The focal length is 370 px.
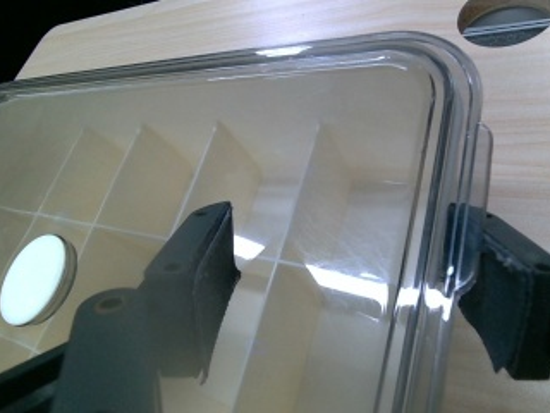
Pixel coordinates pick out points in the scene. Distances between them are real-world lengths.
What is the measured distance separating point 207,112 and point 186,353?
128 mm

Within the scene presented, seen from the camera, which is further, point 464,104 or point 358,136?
point 358,136

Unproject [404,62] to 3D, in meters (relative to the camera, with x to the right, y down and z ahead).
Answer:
(0.037, -0.041, 0.104)

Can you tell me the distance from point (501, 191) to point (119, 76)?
189 mm

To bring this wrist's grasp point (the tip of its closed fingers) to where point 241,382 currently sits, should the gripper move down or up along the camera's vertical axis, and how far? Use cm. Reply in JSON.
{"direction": "down", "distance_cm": 5.4}

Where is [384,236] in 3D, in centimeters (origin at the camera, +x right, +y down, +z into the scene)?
(5.2, 1.4, 17.4)

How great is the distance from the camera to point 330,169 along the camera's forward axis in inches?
6.63

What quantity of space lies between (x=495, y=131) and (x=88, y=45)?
439mm

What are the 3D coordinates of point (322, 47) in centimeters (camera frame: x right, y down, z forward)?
(1.7, -5.7, 13.3)

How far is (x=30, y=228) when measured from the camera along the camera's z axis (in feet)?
0.790

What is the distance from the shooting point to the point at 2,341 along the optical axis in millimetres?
204

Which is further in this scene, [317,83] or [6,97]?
[6,97]

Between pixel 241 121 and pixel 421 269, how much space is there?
12.6cm

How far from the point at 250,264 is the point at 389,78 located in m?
0.122

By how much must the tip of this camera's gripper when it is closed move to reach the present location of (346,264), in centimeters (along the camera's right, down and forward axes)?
(1.6, 2.1, 6.5)

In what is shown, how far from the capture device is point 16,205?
0.824 ft

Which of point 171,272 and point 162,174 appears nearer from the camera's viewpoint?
point 171,272

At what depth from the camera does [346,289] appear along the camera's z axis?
0.172m

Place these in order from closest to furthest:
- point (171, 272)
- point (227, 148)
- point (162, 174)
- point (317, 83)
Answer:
point (171, 272), point (317, 83), point (227, 148), point (162, 174)

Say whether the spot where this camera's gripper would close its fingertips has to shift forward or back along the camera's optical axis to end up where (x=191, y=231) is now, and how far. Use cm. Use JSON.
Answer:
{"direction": "back", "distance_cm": 2.4}

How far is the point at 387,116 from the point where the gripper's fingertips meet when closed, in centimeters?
4.7

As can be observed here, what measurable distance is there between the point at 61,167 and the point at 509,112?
263 millimetres

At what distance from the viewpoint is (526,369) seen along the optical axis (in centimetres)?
6.7

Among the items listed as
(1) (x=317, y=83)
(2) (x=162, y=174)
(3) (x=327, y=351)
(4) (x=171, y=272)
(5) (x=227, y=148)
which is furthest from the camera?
(2) (x=162, y=174)

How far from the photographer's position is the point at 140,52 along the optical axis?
371 mm

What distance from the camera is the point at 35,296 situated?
140 mm

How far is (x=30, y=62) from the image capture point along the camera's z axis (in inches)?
19.79
